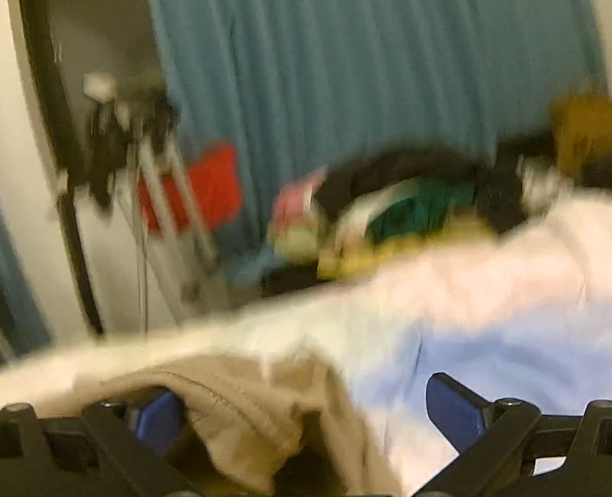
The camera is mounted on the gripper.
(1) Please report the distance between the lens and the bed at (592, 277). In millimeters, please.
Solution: 396 millimeters
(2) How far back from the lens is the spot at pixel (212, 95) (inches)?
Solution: 55.7 inches
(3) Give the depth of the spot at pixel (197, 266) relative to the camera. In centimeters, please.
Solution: 115.6 centimeters
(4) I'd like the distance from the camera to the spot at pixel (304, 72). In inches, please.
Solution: 56.0 inches
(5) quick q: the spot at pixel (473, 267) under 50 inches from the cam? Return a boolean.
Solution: True
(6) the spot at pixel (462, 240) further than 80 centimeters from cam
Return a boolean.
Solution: True
